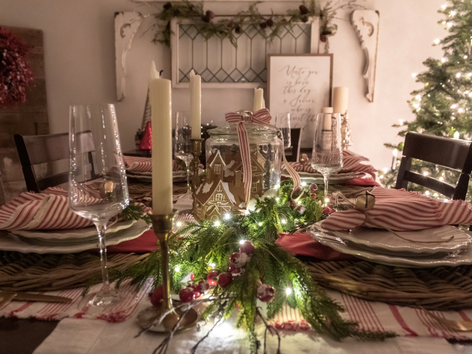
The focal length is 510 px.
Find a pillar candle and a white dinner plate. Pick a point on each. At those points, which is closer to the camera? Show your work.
Pillar candle: at (161, 141), depth ≈ 58.2 cm
White dinner plate: at (71, 232), depth ≈ 79.2 cm
Depths: 58.2 < 79.2
Answer: pillar candle
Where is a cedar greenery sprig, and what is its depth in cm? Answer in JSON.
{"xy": [257, 270], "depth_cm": 62.4}
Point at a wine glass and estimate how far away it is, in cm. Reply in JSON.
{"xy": [97, 178], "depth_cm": 68.5}
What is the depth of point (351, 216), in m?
0.77
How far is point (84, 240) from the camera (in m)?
0.78
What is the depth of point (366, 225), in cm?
79.2
